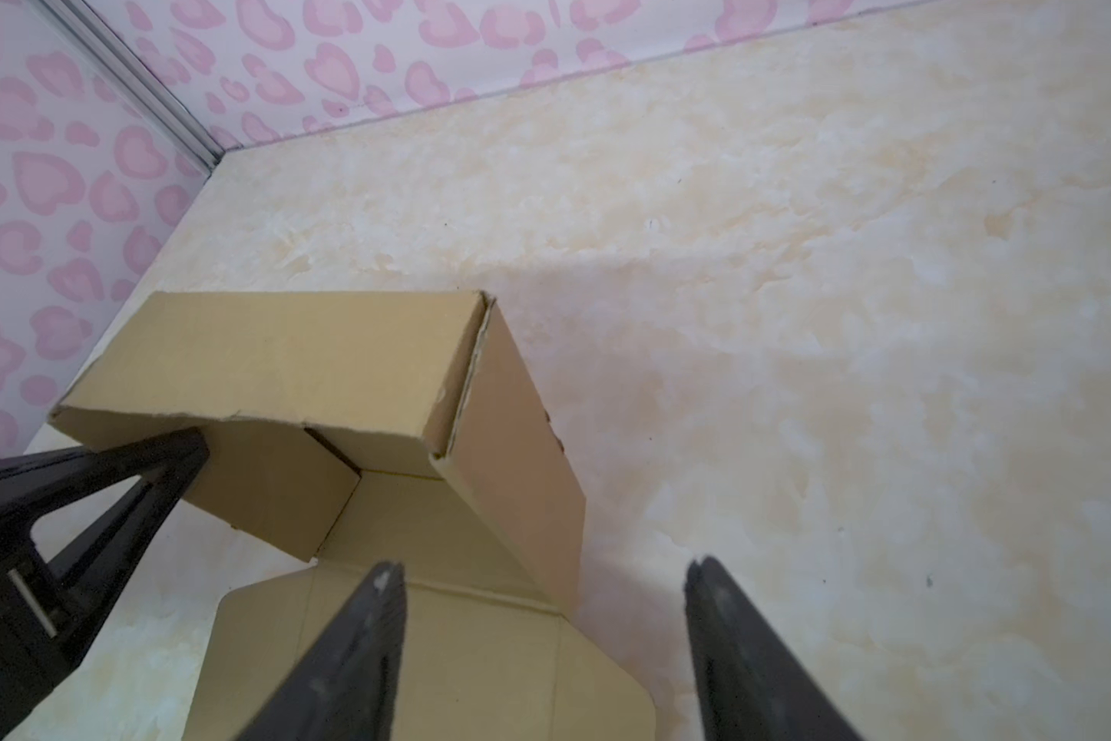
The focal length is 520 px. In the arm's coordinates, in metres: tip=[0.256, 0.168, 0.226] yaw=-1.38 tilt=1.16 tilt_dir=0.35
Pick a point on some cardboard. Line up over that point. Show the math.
Cardboard: at (363, 402)
Where the gripper would land: (688, 675)
Gap right in the picture ≈ -0.054 m
Gap up in the picture ≈ 0.048 m
Picture right, in the arm's axes = (cos(yaw), sin(yaw)) = (cos(-1.38), sin(-1.38)) = (0.190, -0.982)
Picture up, in the arm's axes = (-sin(yaw), cos(yaw)) = (0.982, 0.190)
Move = gap right × picture right + gap up × picture up = -0.054 × (0.190, -0.982) + 0.048 × (0.982, 0.190) = (0.037, 0.062) m
Target = tip + move = (0.256, 0.168) + (0.037, 0.062) = (0.293, 0.230) m
Length of the move = √(0.037² + 0.062²) = 0.072 m
Lined up to begin with (within 0.02 m)? 0.072 ≥ 0.02, so no
